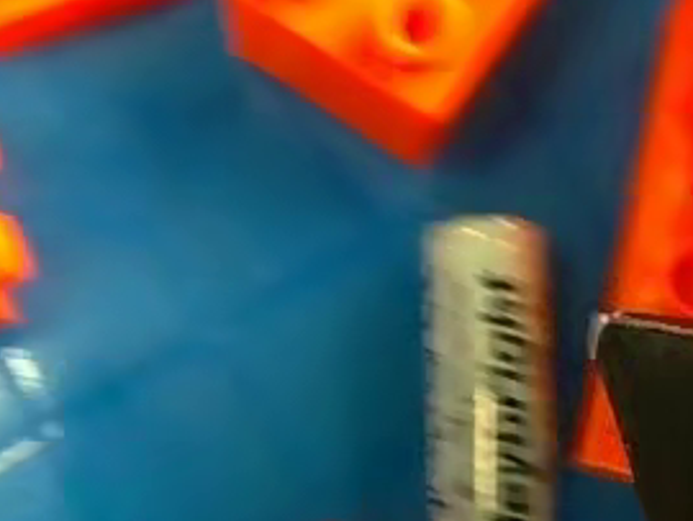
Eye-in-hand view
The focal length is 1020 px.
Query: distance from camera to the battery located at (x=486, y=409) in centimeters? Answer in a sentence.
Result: The depth is 12.1 cm.
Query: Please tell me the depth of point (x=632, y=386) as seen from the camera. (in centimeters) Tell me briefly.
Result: 10.0 cm.
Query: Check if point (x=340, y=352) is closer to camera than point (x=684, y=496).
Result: no
